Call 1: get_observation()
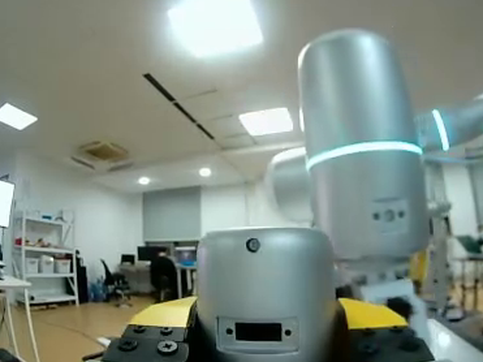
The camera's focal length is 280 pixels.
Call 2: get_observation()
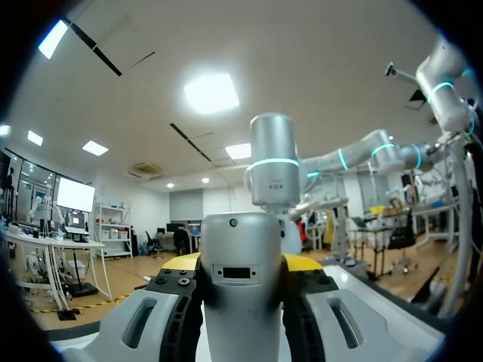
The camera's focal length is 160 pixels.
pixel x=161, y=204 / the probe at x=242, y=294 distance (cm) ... 628
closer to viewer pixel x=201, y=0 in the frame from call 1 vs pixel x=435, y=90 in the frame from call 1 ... pixel x=201, y=0 in the frame from call 1
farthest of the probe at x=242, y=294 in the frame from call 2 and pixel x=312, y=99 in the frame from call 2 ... pixel x=312, y=99 in the frame from call 2
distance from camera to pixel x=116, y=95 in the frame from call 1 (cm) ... 270
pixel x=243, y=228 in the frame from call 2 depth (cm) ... 8
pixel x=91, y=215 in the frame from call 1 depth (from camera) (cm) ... 491
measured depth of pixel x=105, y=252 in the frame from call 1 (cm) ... 506
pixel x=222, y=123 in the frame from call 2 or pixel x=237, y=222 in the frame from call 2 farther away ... pixel x=222, y=123 in the frame from call 2
